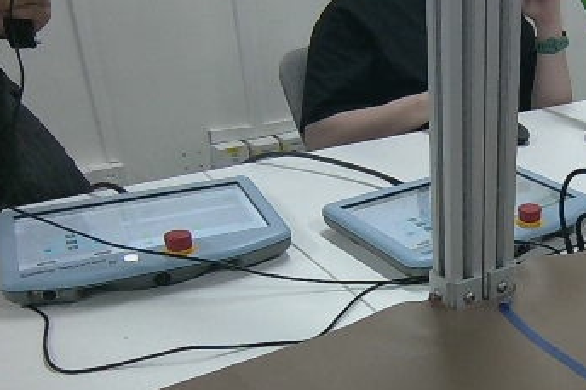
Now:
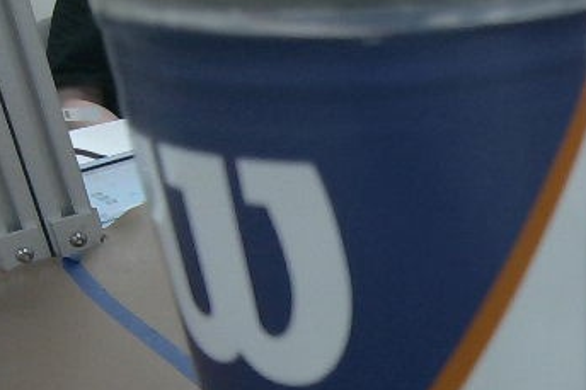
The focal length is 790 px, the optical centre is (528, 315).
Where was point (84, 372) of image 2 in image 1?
out of view
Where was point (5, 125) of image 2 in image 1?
[479, 197]
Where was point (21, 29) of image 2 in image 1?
[505, 125]
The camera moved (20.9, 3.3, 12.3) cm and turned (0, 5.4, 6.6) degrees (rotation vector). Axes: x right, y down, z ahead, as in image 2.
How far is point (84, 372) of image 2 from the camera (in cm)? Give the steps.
In image 1: out of view, so can't triangulate
Depth ~ 40.3 cm
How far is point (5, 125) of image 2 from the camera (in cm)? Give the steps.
In image 1: (479, 197)
Lens distortion: small
Corrected for the turn = (479, 197) rotated by (0, -5.4, -6.6) degrees = (390, 206)
Disparity in x = 390 - 5 = 385 px
Pixels from centre = 390 - 528 = -138 px
Depth = (focal length * move right - pixels from centre * move ahead) / disparity = (790 * 20.9 - (-138) * 12.3) / 385 = (16511 - (-1697.4)) / 385 = 18208.4 / 385 = 47.3 cm
